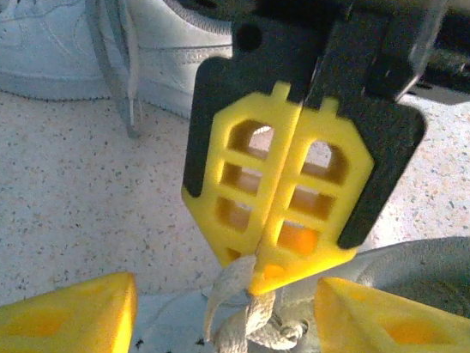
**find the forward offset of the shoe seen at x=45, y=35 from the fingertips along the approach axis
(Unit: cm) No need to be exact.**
16 cm or so.

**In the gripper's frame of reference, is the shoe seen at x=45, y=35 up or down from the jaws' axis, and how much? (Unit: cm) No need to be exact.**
It's 5 cm up in the gripper's frame.

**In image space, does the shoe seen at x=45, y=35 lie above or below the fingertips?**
The shoe seen at x=45, y=35 appears above the fingertips in the image.

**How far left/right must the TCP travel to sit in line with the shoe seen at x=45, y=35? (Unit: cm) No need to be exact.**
Around 12 cm to the left.

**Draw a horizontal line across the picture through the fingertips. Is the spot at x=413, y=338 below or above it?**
The spot at x=413, y=338 appears below the fingertips in the picture.

